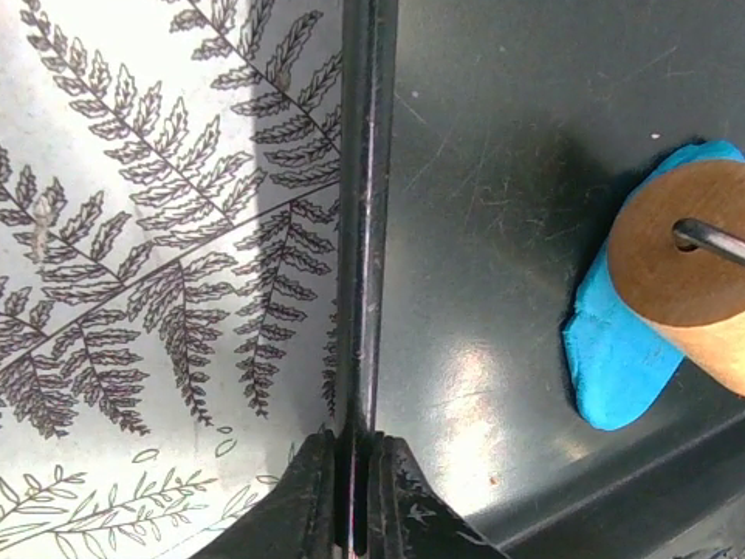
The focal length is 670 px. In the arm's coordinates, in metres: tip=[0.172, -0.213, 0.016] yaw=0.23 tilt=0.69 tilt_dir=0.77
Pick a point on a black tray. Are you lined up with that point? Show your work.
Black tray: at (566, 81)
Spot straight below the gripper: (337, 430)
Offset right in the image: about 0.059 m
Offset up in the image: about 0.072 m
Image right, in the arm's axes = (cos(yaw), sin(yaw)) = (cos(0.23), sin(0.23)) = (0.974, 0.228)
Image up, in the arm's axes = (-sin(yaw), cos(yaw)) = (-0.228, 0.974)
Move = offset right * image right + offset up * image up = 0.059 * (0.974, 0.228) + 0.072 * (-0.228, 0.974) = (0.041, 0.084) m
Goal = tip + move = (0.172, -0.213) + (0.041, 0.084) = (0.213, -0.129) m
Length of the move = sqrt(0.041^2 + 0.084^2) = 0.093 m
Lined up (within 0.02 m)? 0.093 >= 0.02, so no
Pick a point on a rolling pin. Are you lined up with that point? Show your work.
Rolling pin: at (720, 282)
Spot straight below the gripper: (337, 430)
Offset right in the image: about 0.072 m
Offset up in the image: about 0.036 m
Image right, in the arm's axes = (cos(yaw), sin(yaw)) = (cos(0.23), sin(0.23)) = (0.974, 0.228)
Image up, in the arm's axes = (-sin(yaw), cos(yaw)) = (-0.228, 0.974)
Move = offset right * image right + offset up * image up = 0.072 * (0.974, 0.228) + 0.036 * (-0.228, 0.974) = (0.062, 0.051) m
Goal = tip + move = (0.172, -0.213) + (0.062, 0.051) = (0.234, -0.162) m
Length of the move = sqrt(0.062^2 + 0.051^2) = 0.080 m
Lined up (within 0.02 m)? 0.080 >= 0.02, so no
